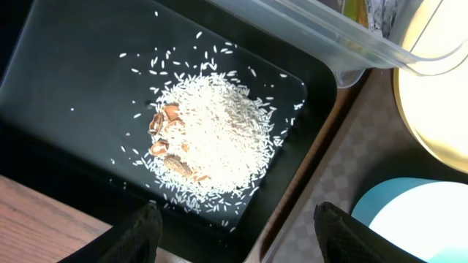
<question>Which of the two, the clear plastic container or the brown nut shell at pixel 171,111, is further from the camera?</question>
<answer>the brown nut shell</answer>
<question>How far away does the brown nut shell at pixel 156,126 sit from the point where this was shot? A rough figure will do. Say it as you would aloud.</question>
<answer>twenty-one centimetres</answer>
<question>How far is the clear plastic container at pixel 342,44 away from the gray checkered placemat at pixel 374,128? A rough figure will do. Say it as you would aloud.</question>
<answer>twelve centimetres</answer>
